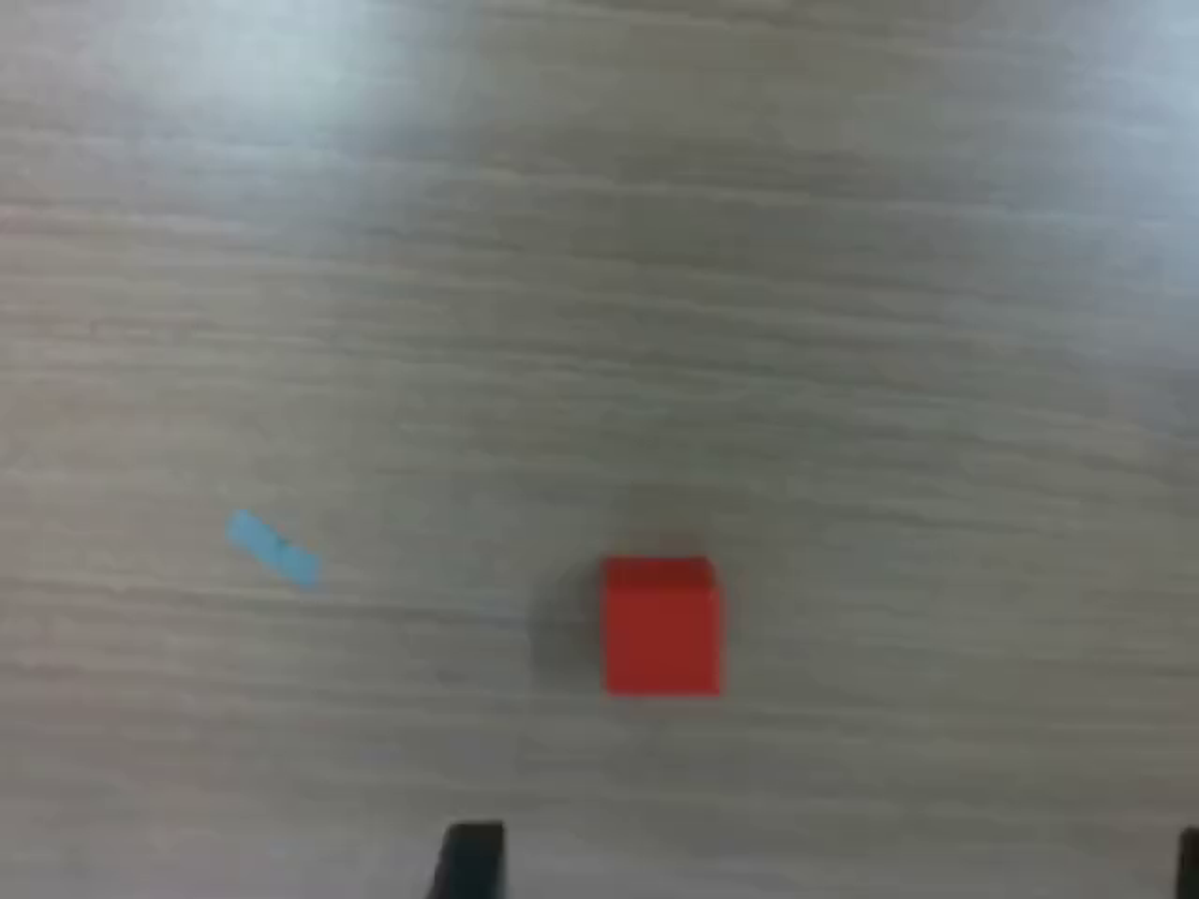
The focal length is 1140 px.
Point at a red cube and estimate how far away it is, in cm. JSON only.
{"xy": [660, 600], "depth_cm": 25.0}
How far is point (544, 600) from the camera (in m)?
0.276
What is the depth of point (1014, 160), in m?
0.261
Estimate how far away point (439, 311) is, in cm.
26.4
